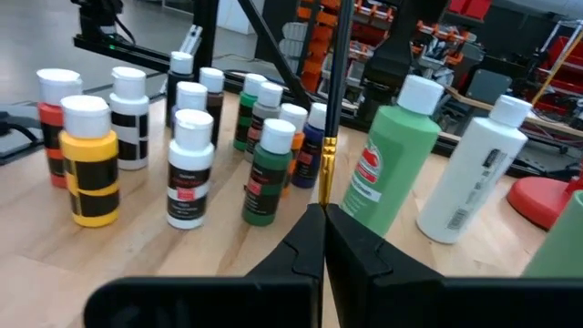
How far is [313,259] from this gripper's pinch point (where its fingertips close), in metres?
0.045

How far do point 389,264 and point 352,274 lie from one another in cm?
1.0

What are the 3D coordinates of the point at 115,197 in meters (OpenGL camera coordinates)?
(-0.141, -0.026, -0.232)

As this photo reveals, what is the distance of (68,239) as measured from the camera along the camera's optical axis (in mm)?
217

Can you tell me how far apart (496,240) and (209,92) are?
1.277 feet

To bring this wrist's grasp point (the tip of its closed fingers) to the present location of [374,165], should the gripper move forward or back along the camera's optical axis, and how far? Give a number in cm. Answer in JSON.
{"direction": "forward", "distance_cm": 12.3}

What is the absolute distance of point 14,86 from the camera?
6.688 feet

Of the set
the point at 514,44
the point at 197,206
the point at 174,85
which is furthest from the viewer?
the point at 514,44

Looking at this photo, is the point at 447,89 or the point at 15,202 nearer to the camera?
the point at 15,202

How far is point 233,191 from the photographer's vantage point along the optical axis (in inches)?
12.53

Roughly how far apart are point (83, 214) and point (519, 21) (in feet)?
15.981

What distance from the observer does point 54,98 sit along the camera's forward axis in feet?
0.730

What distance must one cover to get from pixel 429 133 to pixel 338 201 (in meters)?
0.158

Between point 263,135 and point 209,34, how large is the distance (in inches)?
16.01

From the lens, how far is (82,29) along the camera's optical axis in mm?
599

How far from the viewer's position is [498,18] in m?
3.680

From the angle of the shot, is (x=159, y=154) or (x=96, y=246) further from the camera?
(x=159, y=154)

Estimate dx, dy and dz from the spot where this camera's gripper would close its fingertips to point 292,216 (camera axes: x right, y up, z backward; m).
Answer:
(-0.011, -0.035, -0.196)

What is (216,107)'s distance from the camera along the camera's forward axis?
348 mm

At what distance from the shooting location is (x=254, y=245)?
25.8 centimetres

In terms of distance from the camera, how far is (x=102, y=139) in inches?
8.11

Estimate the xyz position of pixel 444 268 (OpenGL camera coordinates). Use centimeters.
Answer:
(15.0, -10.3, -29.2)

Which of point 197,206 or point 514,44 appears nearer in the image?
point 197,206

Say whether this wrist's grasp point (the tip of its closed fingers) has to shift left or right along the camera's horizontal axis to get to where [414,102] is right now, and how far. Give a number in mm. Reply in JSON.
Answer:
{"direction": "right", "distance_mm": 78}

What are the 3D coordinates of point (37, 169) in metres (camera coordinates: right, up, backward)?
(-0.239, -0.004, -0.273)

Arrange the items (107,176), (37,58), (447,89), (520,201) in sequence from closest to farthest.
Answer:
(107,176) → (520,201) → (447,89) → (37,58)

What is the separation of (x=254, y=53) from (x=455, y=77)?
9.389 feet
